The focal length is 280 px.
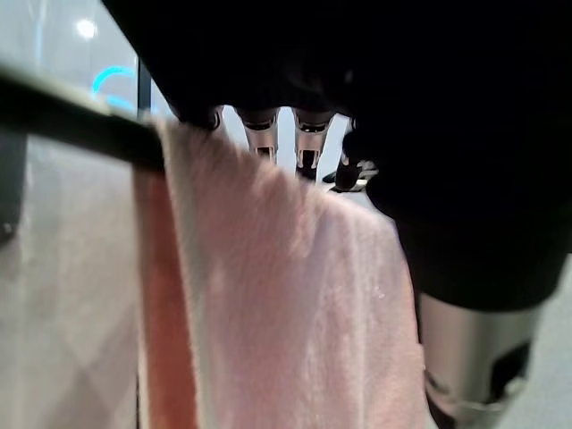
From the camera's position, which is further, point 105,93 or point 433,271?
point 105,93

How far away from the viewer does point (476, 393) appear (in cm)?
7.0

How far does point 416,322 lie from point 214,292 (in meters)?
0.080

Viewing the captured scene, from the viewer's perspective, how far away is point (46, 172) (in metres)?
0.138

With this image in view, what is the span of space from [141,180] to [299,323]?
0.120 m

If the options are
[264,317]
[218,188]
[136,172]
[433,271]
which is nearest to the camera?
[433,271]

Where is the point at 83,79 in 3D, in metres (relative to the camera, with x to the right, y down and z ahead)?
(-0.120, -0.087, 0.161)

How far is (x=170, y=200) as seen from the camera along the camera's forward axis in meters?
0.101

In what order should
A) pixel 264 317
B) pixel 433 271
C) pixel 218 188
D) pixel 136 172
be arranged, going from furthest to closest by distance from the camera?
pixel 264 317 > pixel 218 188 > pixel 136 172 > pixel 433 271

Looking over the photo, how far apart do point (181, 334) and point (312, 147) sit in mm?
104

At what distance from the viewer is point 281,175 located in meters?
0.151

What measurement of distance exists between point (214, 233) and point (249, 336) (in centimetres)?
6.0

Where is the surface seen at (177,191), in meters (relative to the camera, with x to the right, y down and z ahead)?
(-0.041, -0.014, 0.100)

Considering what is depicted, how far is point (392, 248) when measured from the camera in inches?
7.90

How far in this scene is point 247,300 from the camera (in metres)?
0.140

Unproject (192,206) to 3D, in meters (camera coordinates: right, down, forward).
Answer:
(-0.038, -0.009, 0.107)

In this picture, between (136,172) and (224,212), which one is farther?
(224,212)

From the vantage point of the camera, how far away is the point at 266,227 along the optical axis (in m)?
0.146

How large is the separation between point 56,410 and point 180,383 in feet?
0.261

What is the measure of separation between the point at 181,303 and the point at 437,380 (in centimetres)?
8.9

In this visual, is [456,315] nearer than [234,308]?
Yes

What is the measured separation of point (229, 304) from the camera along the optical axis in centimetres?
12.9

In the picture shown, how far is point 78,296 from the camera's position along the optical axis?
0.479ft
